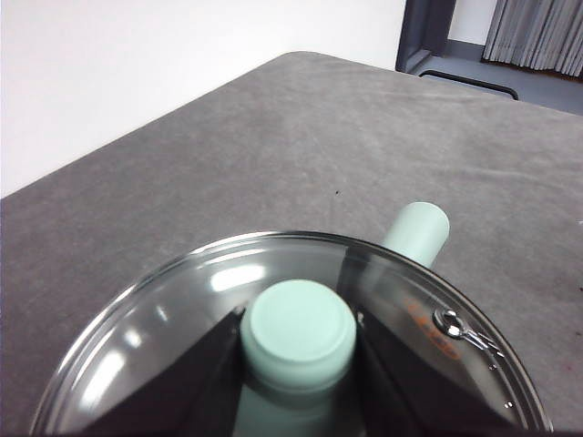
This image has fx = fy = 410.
What's the camera depth reading for the spot at pixel (80, 152)? Answer: 495 millimetres
I'd like the distance from the camera to the spot at pixel (342, 410). Answer: 103 millimetres
In this picture, how far from the camera is the spot at pixel (413, 277)? Answer: 165 millimetres
Looking at this photo, what's the depth of the spot at pixel (44, 272)? Answer: 358 millimetres
Would you say the spot at pixel (127, 305) is behind the spot at pixel (417, 230), depth-wise, from the camera's view? Answer: No
Find the depth of the spot at pixel (307, 55). Answer: 781 millimetres
